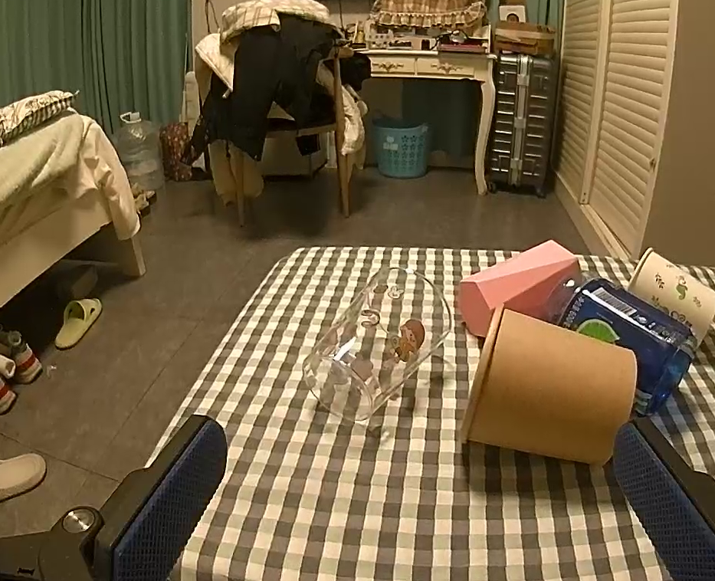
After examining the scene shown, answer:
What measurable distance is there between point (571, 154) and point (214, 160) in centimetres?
168.1

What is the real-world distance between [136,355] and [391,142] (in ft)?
5.805

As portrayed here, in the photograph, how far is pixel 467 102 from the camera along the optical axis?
7.803 ft

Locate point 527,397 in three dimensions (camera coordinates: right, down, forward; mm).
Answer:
(88, 56, 231)

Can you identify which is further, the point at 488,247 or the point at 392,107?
the point at 392,107

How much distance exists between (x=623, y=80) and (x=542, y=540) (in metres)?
1.674

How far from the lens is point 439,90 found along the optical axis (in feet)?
7.888

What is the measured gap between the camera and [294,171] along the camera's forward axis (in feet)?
7.906

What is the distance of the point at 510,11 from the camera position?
214.3 centimetres

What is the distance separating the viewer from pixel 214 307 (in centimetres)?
143.2

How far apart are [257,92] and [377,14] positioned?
1.165 m

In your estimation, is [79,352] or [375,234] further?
[375,234]

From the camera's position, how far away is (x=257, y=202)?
88.26 inches

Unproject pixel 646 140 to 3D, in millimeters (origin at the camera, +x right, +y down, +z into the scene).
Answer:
(854, -456, 1171)

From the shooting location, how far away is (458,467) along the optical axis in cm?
26.6

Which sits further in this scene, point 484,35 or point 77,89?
point 77,89

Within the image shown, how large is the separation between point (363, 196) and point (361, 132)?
0.439m

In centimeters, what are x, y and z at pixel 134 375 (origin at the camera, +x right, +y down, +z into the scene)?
(-60.0, 22.4, 114.7)

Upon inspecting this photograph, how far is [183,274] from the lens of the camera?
1.634 meters

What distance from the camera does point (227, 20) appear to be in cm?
146.4

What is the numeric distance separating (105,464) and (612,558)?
1.005m

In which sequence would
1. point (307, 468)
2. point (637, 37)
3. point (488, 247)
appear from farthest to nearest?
point (488, 247) → point (637, 37) → point (307, 468)

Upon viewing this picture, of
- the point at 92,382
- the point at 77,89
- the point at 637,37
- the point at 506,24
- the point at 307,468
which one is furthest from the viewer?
the point at 77,89
